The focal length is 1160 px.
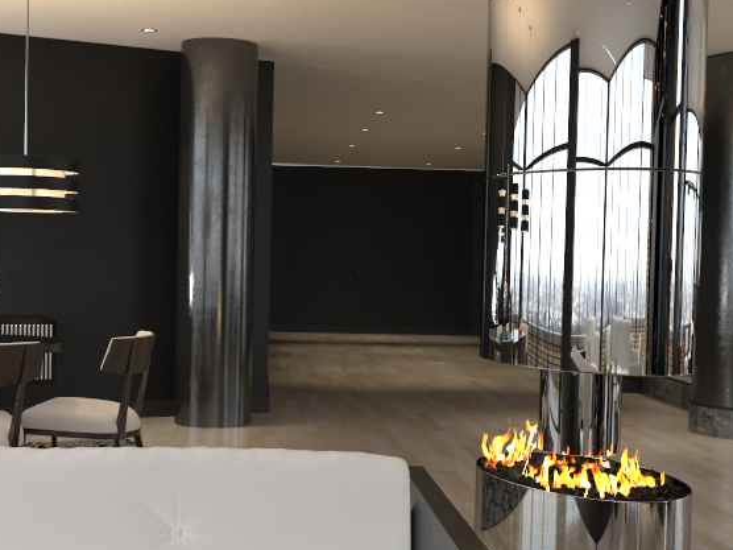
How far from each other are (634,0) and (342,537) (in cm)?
183

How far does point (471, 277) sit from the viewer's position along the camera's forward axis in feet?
63.5

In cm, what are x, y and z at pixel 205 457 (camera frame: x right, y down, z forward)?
(-34, 38, 240)

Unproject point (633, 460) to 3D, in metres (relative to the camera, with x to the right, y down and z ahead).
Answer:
(0.79, 0.55, 3.46)

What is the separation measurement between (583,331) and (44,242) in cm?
567

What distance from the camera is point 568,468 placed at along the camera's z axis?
3.59 m

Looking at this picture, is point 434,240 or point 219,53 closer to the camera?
point 219,53

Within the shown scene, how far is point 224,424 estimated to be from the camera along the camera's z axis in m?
8.18

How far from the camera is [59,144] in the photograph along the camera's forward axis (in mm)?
8281

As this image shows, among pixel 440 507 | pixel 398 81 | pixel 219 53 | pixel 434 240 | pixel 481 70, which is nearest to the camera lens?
pixel 440 507

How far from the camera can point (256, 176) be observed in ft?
29.5

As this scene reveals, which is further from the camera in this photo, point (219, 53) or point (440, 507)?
point (219, 53)

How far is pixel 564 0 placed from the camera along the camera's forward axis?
3456 millimetres

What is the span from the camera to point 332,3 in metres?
6.98

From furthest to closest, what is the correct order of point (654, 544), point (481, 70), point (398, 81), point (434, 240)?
point (434, 240) > point (398, 81) > point (481, 70) > point (654, 544)

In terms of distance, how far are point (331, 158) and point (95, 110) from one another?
944cm

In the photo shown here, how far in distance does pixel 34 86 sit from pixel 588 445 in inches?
229

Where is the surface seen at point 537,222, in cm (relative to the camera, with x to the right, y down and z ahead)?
(51, -16, 353)

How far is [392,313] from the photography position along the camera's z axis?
19.2 meters

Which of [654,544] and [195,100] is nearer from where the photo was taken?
[654,544]

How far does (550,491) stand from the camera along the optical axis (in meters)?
3.53

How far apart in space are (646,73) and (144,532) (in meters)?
1.94

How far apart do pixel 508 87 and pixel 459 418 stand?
5613mm
